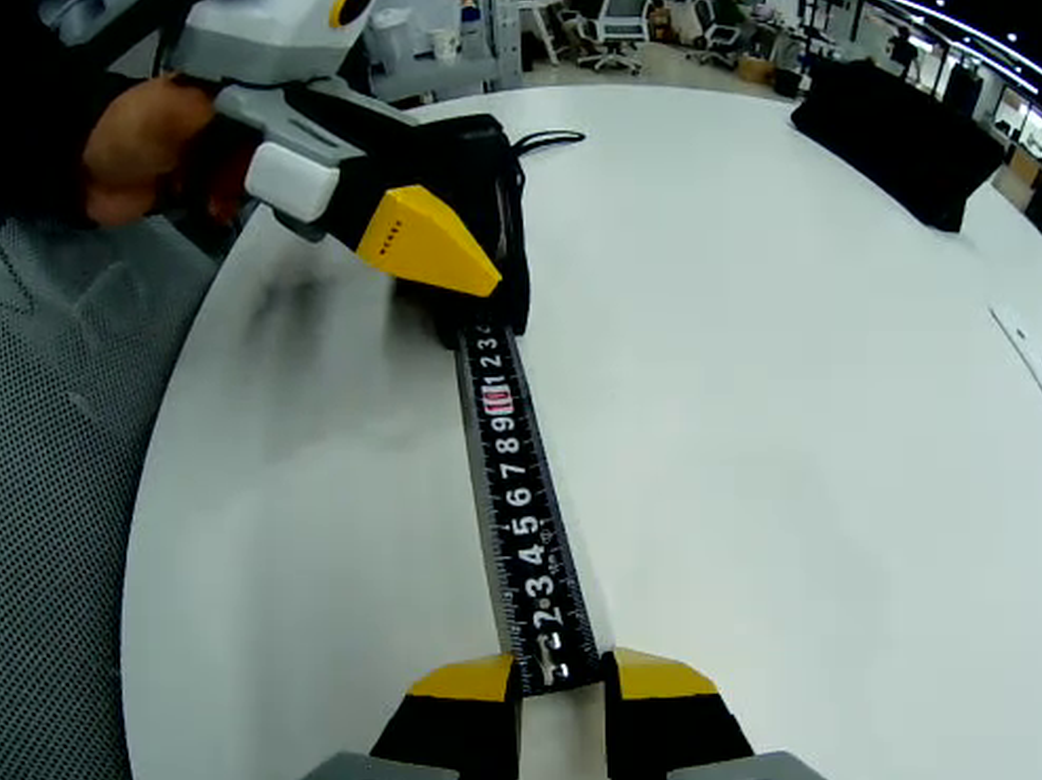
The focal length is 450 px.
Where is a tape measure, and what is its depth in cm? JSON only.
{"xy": [534, 580], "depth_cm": 12.2}
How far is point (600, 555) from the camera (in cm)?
14.2
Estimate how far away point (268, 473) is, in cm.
16.1
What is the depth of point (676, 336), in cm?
19.0
